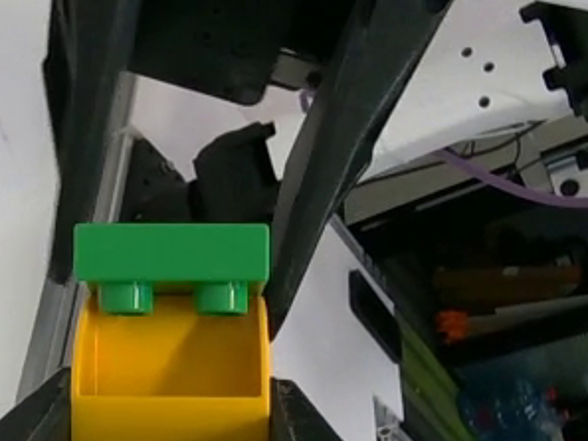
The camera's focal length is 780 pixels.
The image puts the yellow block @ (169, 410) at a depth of 0.1 m.
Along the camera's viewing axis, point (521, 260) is 4.1 m out.
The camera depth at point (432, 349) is 4.3 m.
